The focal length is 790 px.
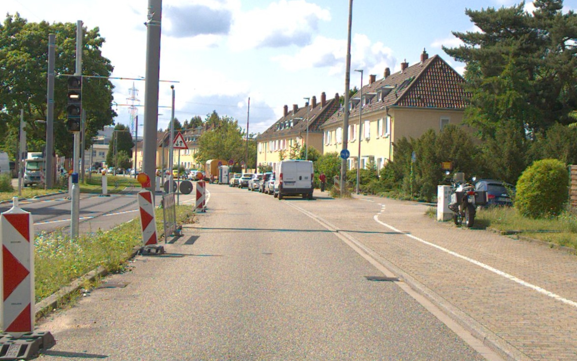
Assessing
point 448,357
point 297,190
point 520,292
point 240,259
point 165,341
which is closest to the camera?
point 448,357

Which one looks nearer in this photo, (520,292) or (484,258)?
(520,292)

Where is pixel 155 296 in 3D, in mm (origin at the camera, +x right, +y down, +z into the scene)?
(-1681, 1399, 10051)

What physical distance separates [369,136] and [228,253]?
50242mm

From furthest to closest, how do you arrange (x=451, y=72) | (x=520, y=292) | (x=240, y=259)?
(x=451, y=72), (x=240, y=259), (x=520, y=292)

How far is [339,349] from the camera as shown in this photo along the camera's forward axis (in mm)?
6967

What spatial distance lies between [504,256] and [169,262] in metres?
6.17

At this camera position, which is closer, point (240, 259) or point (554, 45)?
point (240, 259)

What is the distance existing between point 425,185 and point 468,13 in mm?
15926

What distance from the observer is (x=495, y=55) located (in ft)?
176

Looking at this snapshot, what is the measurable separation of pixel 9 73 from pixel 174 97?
109 ft

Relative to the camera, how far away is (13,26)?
198ft

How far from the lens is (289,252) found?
51.4 feet

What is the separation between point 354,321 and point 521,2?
51.3 m

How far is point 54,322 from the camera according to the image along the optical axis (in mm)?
8369

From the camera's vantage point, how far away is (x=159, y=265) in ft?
44.5

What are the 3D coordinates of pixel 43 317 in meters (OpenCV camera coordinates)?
(-2.65, 1.42, 8.58)

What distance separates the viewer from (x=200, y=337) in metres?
7.45

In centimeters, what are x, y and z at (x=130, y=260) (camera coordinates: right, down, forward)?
(-286, 138, 1437)

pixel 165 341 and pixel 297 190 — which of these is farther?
pixel 297 190

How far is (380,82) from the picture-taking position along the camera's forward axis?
74.8 meters

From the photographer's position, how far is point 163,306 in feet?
30.1

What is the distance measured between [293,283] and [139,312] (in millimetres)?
2707
